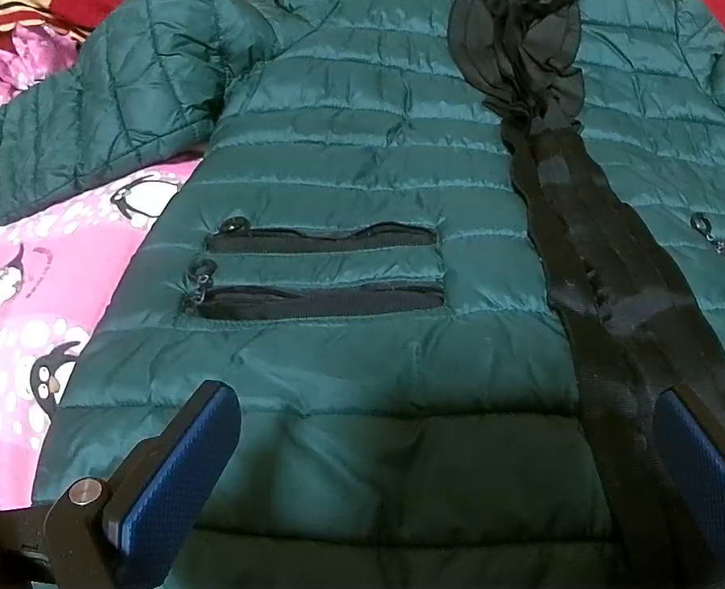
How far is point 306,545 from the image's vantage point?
12.9 centimetres

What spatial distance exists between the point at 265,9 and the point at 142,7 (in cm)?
10.5

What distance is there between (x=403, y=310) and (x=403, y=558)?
91 mm

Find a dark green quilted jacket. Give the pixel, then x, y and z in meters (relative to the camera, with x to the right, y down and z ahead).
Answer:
(372, 179), at (0.005, -0.063, 0.267)

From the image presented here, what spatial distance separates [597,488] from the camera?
0.13 meters

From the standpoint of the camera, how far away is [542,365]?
0.15 metres

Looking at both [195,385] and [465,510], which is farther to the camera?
[195,385]

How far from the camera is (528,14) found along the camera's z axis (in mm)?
368

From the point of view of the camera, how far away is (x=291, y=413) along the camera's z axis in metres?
0.15

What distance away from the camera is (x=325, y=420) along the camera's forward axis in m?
0.15

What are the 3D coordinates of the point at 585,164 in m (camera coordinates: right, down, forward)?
(0.137, -0.081, 0.279)

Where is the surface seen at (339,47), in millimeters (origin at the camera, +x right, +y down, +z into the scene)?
(-23, -189, 349)

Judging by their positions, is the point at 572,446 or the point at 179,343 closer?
the point at 572,446

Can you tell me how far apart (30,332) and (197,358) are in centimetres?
12.3

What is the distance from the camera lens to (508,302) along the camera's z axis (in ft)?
0.59

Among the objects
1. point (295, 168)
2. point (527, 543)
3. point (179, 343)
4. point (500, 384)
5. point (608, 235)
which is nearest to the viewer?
point (527, 543)

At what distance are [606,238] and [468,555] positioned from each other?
16.6 centimetres

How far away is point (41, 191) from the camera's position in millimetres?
314
